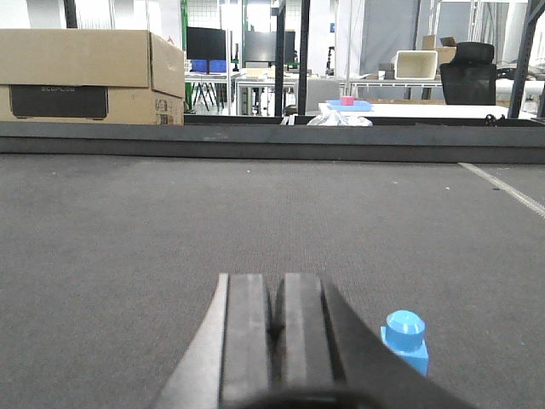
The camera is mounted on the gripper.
Guess how far the point at (x=158, y=354) is from the lens.
Answer:
36.3 cm
Do you think the point at (x=122, y=67) or the point at (x=143, y=373) is closer to the camera?
Answer:
the point at (x=143, y=373)
Camera distance of the block at (x=406, y=340)?
Answer:
30.9 cm
